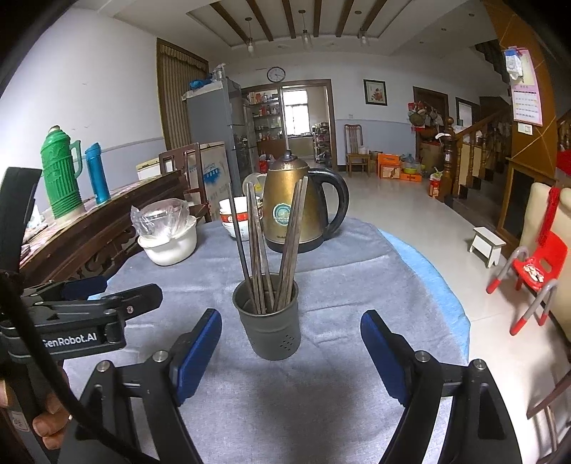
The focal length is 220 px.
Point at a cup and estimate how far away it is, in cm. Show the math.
Pixel: (274, 336)
Endpoints: (240, 321), (298, 318)
Size in the image = √((298 - 240)² + (321 - 318)²) = 58 px
Physical size ≈ 7.2 cm
Distance from the camera = focal length · physical size / size in the image = 220 · 7.2 / 58 = 27.3 cm
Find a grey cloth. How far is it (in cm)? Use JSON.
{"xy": [320, 405], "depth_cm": 21.9}
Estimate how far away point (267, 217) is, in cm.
51.7
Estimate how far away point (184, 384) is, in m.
0.069
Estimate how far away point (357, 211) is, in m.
2.347
